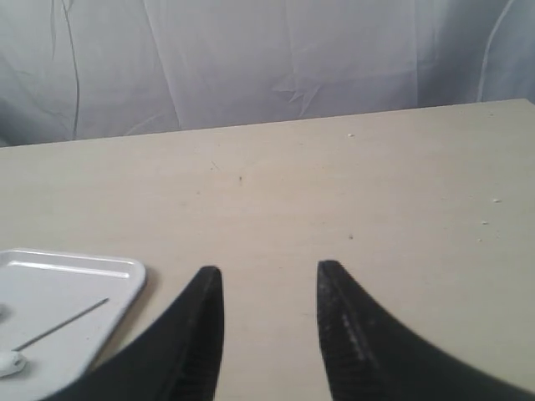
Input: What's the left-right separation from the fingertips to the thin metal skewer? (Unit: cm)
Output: 18.0 cm left
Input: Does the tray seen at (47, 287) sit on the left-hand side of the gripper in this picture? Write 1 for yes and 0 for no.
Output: 1
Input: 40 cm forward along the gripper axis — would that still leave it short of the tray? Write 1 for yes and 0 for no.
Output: 0
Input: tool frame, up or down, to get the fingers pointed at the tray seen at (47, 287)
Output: down
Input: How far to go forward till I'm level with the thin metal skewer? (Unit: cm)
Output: 19.4 cm
